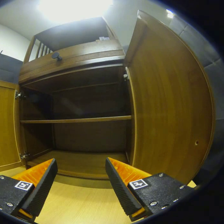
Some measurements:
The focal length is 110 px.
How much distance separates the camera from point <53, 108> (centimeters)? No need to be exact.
68 cm
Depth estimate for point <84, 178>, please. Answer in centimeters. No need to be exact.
33 cm
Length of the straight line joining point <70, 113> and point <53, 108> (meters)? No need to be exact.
0.15 m
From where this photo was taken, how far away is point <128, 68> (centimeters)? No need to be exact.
32 cm
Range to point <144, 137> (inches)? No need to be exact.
10 in
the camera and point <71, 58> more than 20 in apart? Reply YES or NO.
NO
